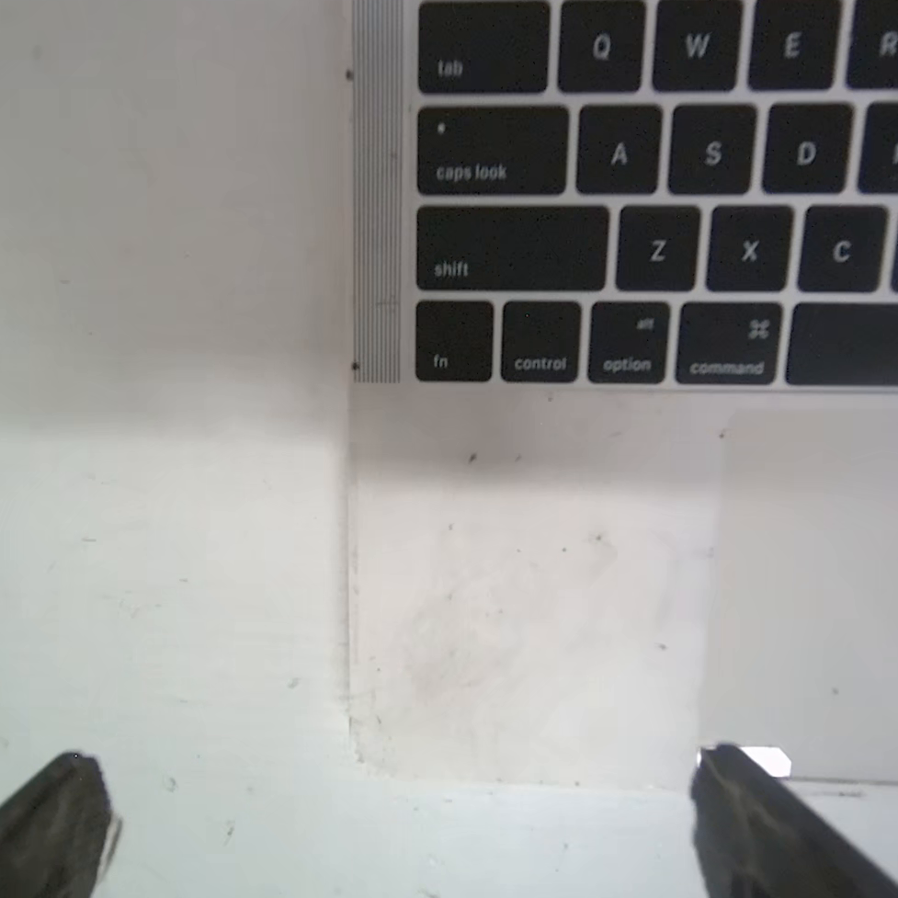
The laptop lies roughly 11.7 cm from the fingertips.
